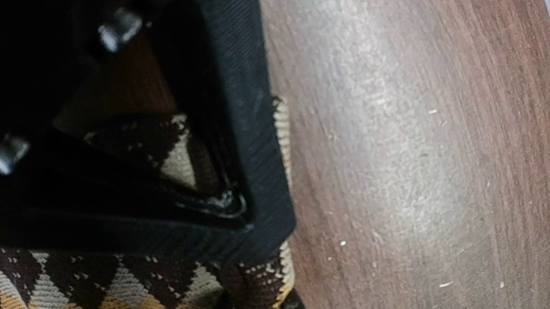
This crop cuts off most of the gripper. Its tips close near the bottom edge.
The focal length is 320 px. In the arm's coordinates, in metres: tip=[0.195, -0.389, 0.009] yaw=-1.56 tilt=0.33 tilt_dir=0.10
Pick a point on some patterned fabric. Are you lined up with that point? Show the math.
Patterned fabric: pixel (93, 303)
Spot straight below the gripper: (259, 303)
Offset right in the picture ≈ -0.053 m
Offset up in the picture ≈ 0.002 m
Picture right, in the arm's axes = (cos(yaw), sin(yaw)) = (cos(-1.56), sin(-1.56)) = (0.011, -1.000)
Picture up, in the arm's axes = (-sin(yaw), cos(yaw)) = (1.000, 0.011)
Move = offset right × picture right + offset up × picture up = -0.053 × (0.011, -1.000) + 0.002 × (1.000, 0.011) = (0.001, 0.053) m
Goal = tip + move = (0.195, -0.389) + (0.001, 0.053) = (0.196, -0.336) m
Distance to move = √(0.001² + 0.053²) = 0.053 m
Lined up (within 0.02 m)? 0.053 ≥ 0.02, so no
